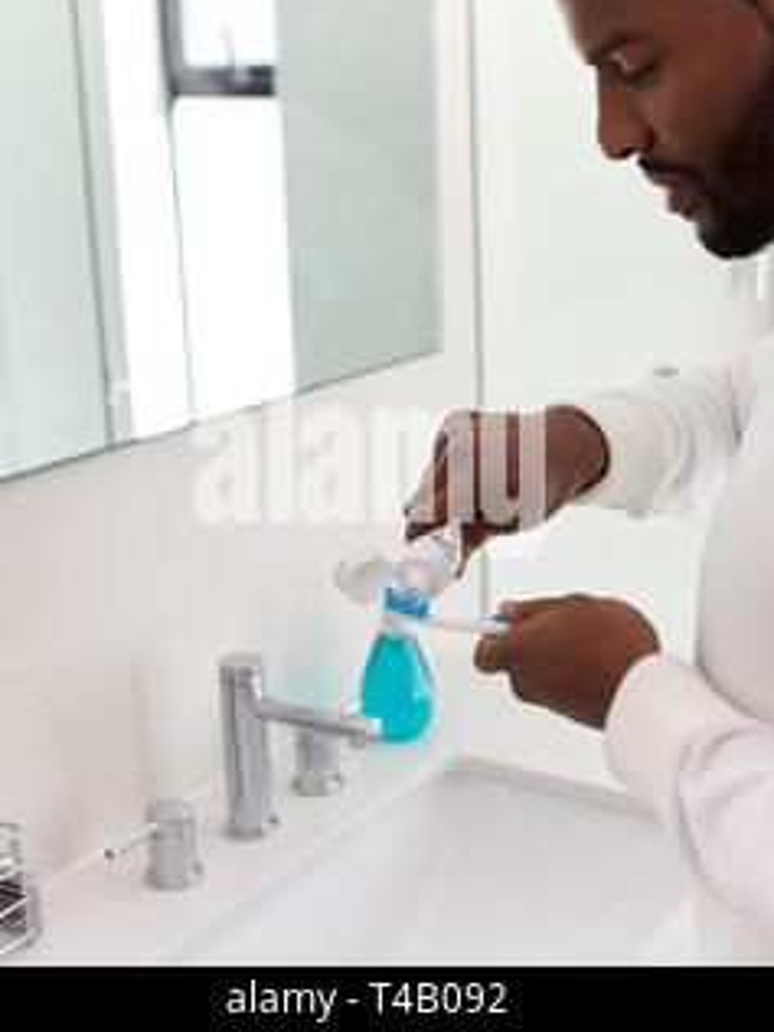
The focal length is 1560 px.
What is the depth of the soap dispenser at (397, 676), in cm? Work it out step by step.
Endpoints: (397, 591), (397, 743)
Physical size ≈ 14.9 cm
Size in pixels = 743 − 591 = 152 px
Distance from the camera = focal length × physical size / size in pixels = 1560 × 14.9 / 152 = 152.9 cm
